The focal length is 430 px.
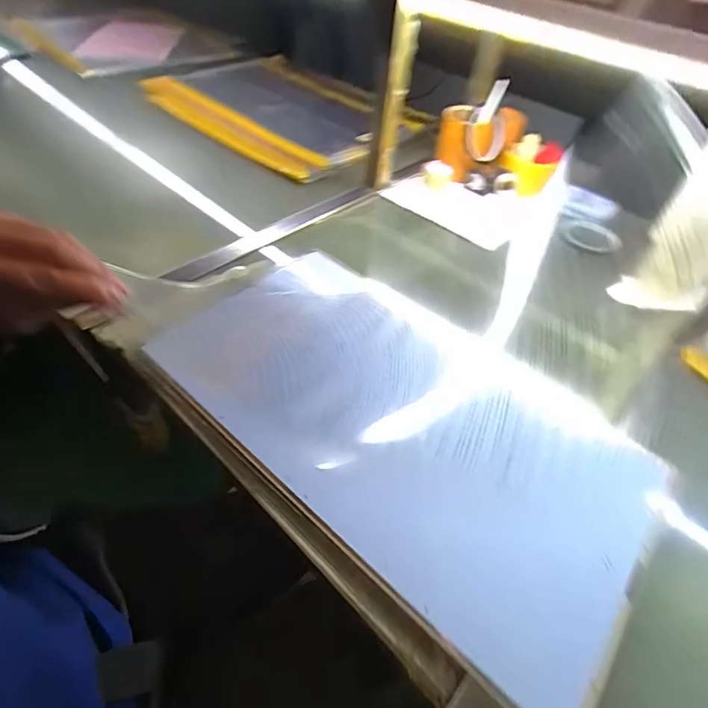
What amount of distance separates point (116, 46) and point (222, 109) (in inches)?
9.39

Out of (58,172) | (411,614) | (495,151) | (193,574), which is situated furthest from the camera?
(58,172)

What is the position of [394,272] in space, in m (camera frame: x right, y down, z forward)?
(0.062, -0.125, 0.663)

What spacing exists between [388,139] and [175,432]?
0.545 metres

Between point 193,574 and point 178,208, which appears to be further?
point 178,208

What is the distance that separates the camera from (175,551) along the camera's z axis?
1.781 feet

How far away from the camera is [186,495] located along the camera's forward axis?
0.554 meters

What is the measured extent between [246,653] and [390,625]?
1.053ft

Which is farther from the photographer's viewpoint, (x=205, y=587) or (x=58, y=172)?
(x=58, y=172)

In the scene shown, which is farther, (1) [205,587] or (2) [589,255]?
(2) [589,255]

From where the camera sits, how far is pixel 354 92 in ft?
3.380

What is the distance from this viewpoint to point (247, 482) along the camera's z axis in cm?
37.8

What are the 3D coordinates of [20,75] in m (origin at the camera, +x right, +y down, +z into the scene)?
(-1.553, -1.295, 2.019)

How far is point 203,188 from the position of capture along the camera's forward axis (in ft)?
4.502

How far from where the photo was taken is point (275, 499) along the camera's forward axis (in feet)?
1.200

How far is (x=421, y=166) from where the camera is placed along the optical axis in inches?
29.88

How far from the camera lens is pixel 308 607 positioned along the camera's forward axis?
554 mm

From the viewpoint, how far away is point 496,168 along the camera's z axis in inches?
28.93

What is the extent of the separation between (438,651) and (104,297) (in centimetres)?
33.2

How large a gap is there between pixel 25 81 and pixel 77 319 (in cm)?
232.0

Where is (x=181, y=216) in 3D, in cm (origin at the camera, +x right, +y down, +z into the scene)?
(-50.2, -39.9, 126.4)

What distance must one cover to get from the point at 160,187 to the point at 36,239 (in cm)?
124.9

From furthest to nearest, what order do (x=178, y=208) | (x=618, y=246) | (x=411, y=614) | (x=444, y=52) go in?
(x=178, y=208), (x=444, y=52), (x=618, y=246), (x=411, y=614)
